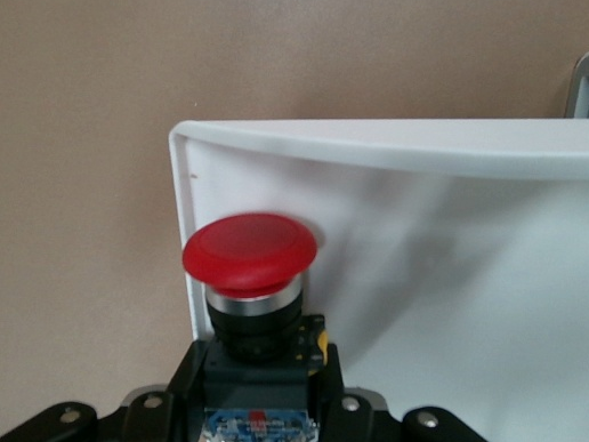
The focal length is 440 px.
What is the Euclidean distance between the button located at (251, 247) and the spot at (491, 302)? In the real scene, the button located at (251, 247) and the spot at (491, 302) are separated by 0.100 meters, point to point.
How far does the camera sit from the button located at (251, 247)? Seen from the camera, the button located at (251, 247) lies at a depth of 0.131 meters.
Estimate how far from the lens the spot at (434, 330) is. The distance between the lens and the spot at (434, 330) is 0.179 meters.
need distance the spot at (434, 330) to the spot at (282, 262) The estimated distance from the spot at (282, 262) to the spot at (434, 330) is 0.086 meters.
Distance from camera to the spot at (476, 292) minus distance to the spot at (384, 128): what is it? The difference in camera distance, the spot at (476, 292) minus the spot at (384, 128), is 0.041 meters.
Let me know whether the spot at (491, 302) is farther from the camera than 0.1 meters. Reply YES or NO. YES
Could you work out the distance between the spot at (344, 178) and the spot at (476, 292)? Between the spot at (344, 178) and the spot at (476, 292), the distance is 0.070 meters.
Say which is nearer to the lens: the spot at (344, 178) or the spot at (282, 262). In this photo, of the spot at (344, 178) and the spot at (282, 262), the one closer to the camera is the spot at (282, 262).
